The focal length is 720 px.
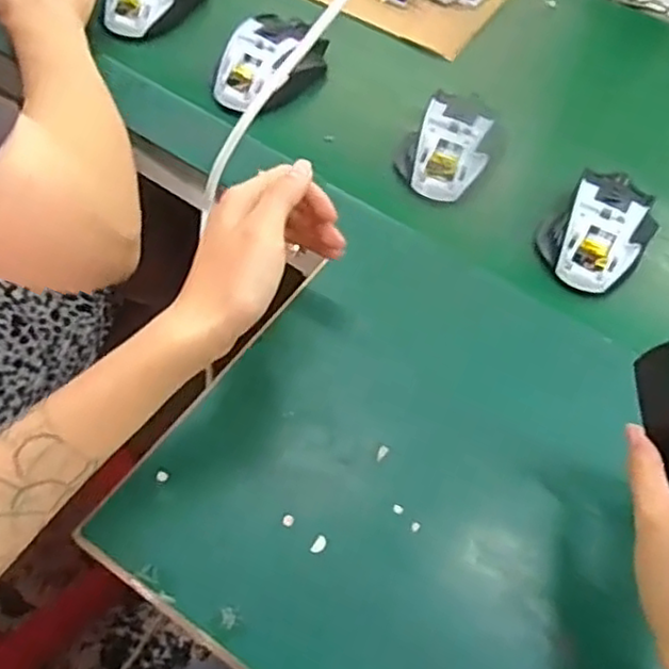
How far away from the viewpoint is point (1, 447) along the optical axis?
0.364 meters

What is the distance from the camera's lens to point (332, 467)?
0.438 meters

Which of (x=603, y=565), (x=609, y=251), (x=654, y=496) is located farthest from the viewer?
(x=609, y=251)

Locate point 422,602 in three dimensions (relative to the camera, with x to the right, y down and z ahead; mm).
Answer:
(48, 146, 395)

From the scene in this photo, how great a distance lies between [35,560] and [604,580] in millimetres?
936

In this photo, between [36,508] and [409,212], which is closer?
[36,508]

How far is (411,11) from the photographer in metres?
0.683

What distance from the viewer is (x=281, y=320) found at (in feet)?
1.591

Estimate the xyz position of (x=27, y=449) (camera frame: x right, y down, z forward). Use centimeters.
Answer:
(-15.1, 5.6, 36.3)

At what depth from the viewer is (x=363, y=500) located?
424mm

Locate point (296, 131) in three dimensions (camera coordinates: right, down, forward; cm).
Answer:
(-3.1, -16.6, 58.3)

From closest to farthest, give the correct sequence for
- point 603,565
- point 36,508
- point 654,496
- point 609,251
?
point 654,496
point 36,508
point 603,565
point 609,251

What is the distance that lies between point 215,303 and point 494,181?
309mm

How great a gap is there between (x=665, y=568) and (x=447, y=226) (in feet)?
0.981

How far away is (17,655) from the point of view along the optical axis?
3.311ft

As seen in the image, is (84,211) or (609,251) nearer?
(84,211)

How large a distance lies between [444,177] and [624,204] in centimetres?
13.5

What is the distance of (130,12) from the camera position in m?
0.636

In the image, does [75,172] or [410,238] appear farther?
[410,238]

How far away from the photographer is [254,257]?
0.373 meters

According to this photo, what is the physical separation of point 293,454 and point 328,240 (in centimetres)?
13.3

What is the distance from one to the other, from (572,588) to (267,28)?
0.485 metres

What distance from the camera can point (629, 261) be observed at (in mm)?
507
